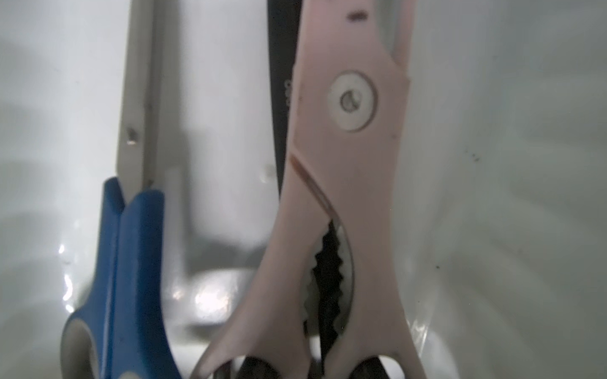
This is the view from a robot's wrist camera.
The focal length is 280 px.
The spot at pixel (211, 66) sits 8.3 cm from the camera.
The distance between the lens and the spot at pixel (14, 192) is 9.2 cm.
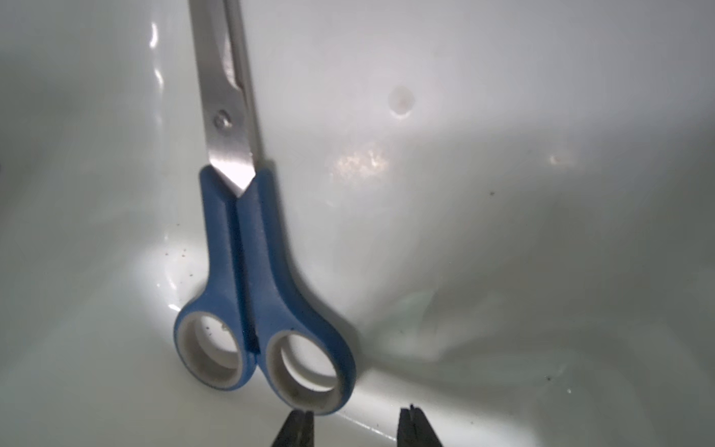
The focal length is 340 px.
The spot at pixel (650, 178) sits 7.7 cm from the camera.
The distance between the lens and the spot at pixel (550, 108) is 7.8 cm.
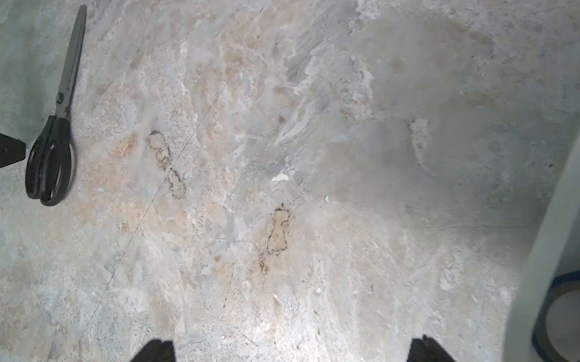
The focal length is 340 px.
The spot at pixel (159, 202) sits 24.1 cm from the camera.
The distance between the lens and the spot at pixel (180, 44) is 23.5 cm.
